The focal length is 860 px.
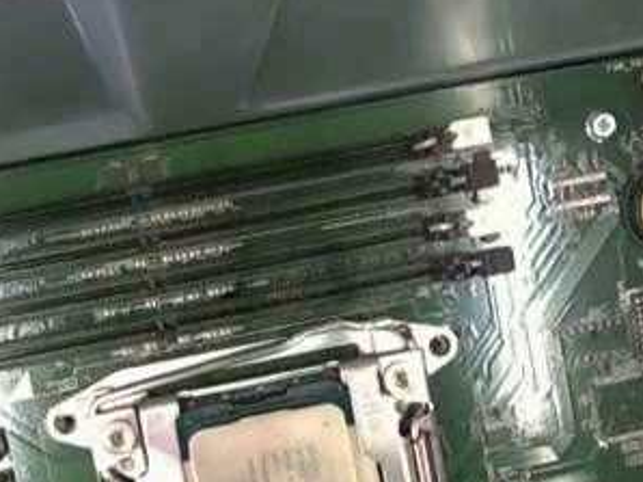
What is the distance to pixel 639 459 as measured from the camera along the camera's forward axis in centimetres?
22.5

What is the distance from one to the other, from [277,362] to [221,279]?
2.4cm

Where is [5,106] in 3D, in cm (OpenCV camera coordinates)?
(-5.9, -2.5, 15.7)

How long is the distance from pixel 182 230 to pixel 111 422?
4.9cm

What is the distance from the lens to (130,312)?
0.205m

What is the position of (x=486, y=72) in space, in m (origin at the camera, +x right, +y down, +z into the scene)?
(0.039, -0.040, 0.208)

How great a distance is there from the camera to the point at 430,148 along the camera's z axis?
0.693 feet

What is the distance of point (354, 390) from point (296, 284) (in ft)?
0.096

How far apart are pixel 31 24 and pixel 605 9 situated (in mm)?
111

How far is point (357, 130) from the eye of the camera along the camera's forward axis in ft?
0.700

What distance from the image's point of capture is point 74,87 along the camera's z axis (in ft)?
0.492

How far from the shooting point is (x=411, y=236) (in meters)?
0.214

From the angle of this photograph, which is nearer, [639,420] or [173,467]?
[173,467]

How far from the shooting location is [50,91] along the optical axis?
15.0cm

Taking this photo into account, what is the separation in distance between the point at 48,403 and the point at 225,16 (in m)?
0.120

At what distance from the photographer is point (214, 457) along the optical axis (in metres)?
0.200

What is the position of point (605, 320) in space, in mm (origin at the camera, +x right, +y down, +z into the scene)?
(73, 21, 225)

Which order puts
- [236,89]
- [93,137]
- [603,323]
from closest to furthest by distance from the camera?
[236,89] < [93,137] < [603,323]

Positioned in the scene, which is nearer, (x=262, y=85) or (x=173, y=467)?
(x=262, y=85)

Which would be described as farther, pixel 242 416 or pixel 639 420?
pixel 639 420

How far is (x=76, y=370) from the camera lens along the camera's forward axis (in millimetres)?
203

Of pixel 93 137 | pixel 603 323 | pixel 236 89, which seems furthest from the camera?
pixel 603 323

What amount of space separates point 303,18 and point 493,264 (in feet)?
0.346
